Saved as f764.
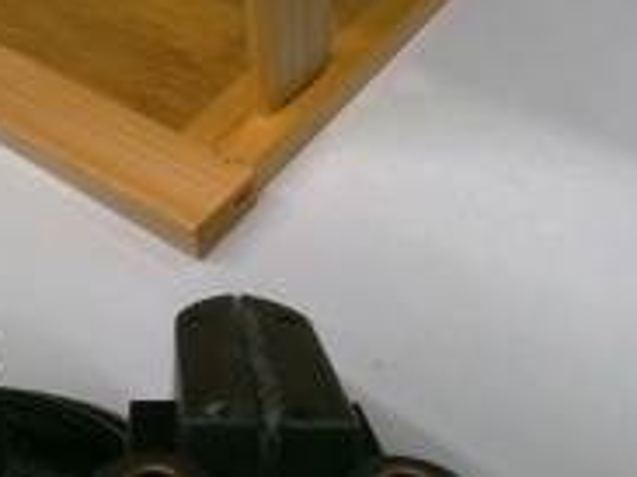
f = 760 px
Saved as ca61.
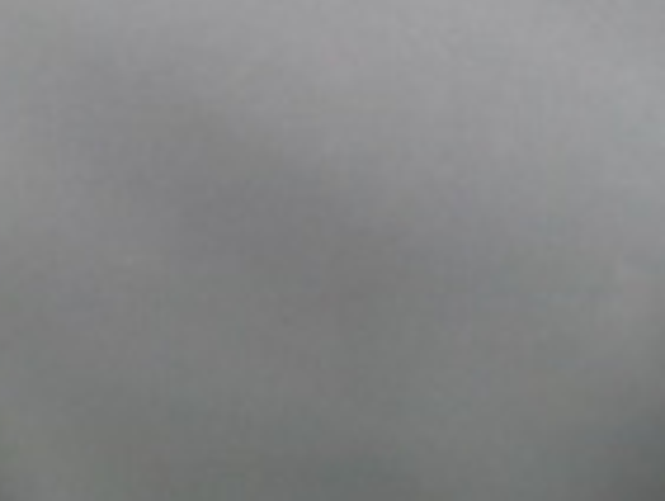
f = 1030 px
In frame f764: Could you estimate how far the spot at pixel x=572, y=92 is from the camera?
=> Its depth is about 185 millimetres.
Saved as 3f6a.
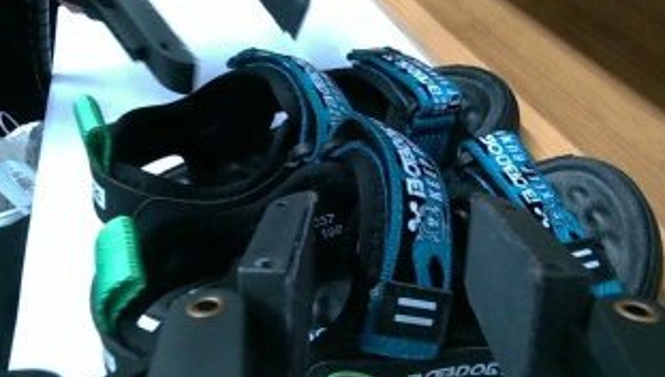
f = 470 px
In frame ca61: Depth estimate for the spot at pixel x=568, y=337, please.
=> It's about 110 millimetres away.
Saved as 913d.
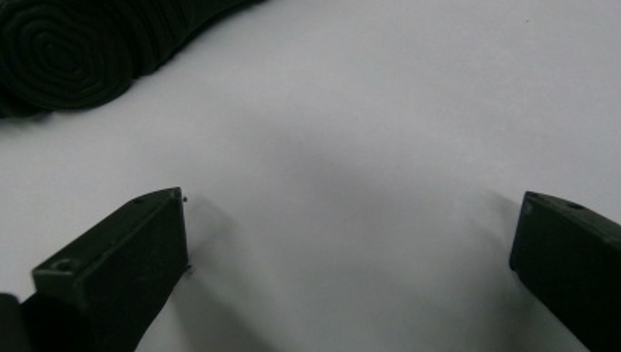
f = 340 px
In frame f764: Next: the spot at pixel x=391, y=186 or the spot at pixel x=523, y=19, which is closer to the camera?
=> I'd say the spot at pixel x=391, y=186.
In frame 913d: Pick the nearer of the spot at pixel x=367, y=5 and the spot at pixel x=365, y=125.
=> The spot at pixel x=365, y=125.
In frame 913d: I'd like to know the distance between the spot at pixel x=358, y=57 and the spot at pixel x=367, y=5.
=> Roughly 31 millimetres.
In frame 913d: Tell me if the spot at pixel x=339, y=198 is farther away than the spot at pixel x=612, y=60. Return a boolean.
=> false
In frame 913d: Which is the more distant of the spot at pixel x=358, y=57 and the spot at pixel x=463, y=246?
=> The spot at pixel x=358, y=57.
